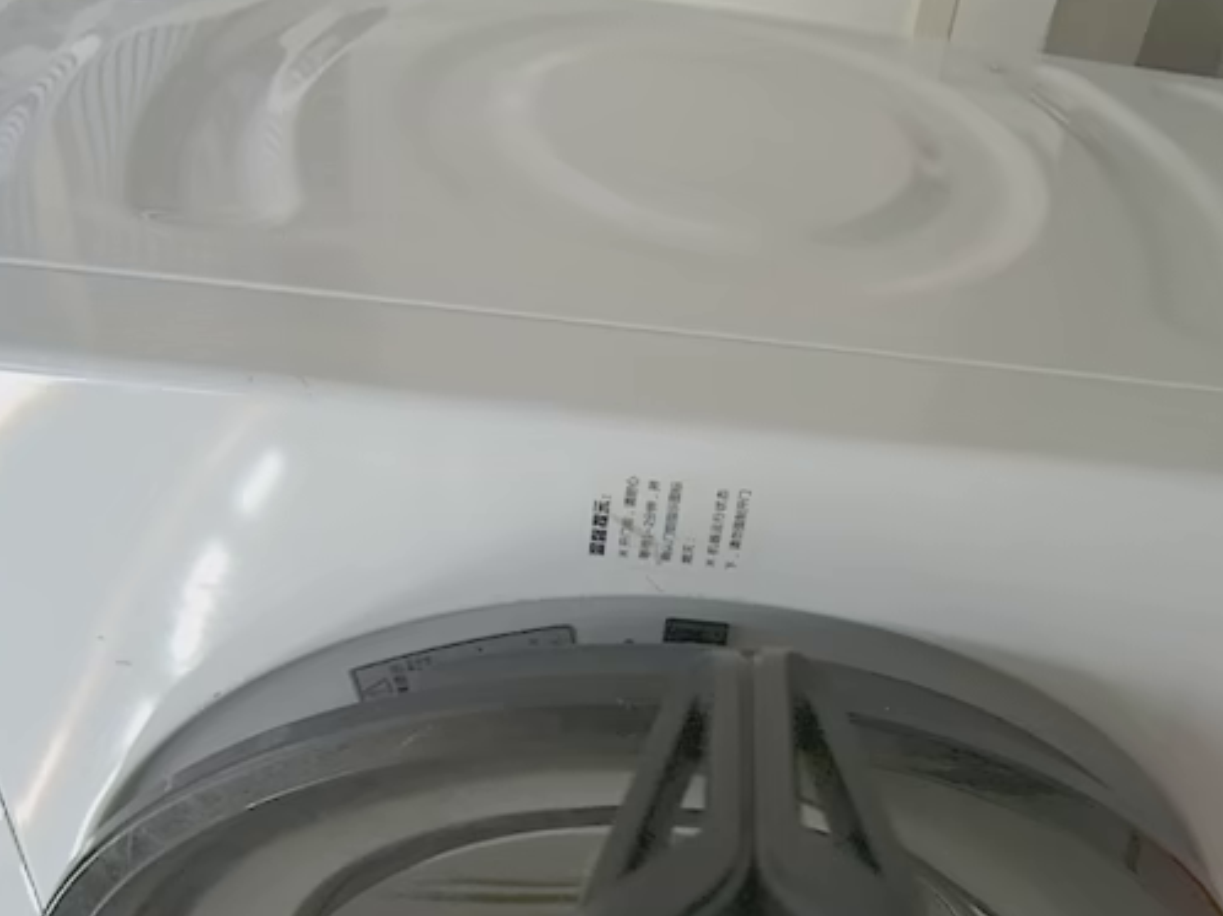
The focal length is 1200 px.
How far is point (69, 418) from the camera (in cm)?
35.4
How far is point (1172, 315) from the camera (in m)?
0.471
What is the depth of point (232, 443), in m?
0.360
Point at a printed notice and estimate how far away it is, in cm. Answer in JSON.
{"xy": [666, 521], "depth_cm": 37.6}
